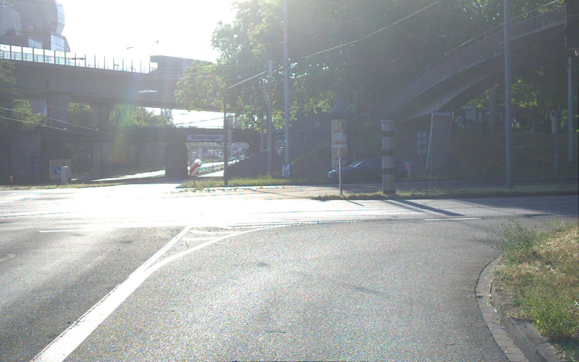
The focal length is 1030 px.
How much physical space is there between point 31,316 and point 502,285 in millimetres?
5064

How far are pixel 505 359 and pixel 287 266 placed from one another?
647 cm

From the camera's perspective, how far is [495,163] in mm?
73854

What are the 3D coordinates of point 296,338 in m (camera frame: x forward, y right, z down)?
(8.80, 0.08, 1.36)

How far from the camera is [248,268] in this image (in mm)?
14008

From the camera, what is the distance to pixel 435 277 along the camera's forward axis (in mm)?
13130

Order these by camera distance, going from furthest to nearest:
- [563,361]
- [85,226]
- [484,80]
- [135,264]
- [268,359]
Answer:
[484,80] > [85,226] > [135,264] > [268,359] > [563,361]

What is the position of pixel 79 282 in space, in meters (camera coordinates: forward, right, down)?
(12.40, -2.50, 1.25)

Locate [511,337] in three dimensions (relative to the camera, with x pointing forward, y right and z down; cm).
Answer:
(888, 192, 136)

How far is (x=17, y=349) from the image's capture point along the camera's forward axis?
8208 millimetres

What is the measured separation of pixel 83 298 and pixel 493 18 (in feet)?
234

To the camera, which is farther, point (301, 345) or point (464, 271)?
point (464, 271)

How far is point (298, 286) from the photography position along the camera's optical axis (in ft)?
39.4

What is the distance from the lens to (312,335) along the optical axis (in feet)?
29.1

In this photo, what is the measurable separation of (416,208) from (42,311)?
1899 cm

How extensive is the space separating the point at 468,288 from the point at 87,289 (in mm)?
4402

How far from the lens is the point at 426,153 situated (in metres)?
77.4

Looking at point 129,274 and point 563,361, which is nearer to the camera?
point 563,361

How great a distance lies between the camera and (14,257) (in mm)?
15569

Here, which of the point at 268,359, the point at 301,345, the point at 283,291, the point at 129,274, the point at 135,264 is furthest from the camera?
the point at 135,264

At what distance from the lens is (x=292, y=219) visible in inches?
935

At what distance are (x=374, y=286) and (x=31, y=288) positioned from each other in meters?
3.97
